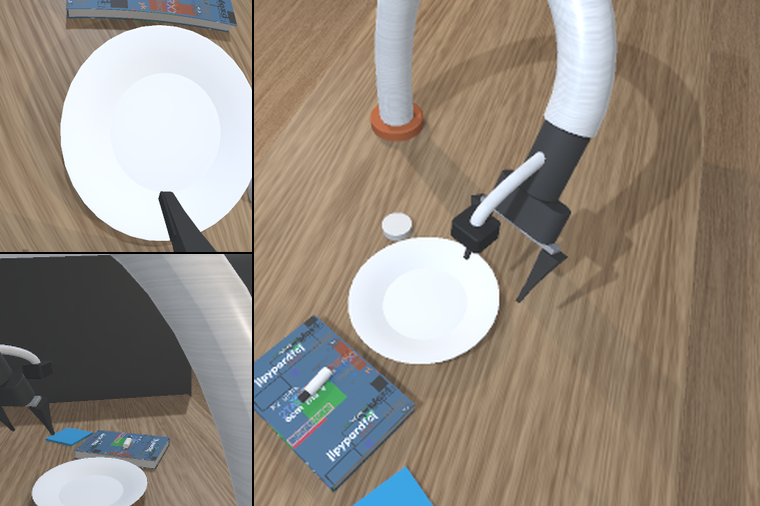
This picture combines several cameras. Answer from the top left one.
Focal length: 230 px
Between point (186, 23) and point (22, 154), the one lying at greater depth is point (186, 23).
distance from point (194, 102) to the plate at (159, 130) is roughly 4.6 cm
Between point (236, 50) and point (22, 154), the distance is 25.8 cm.
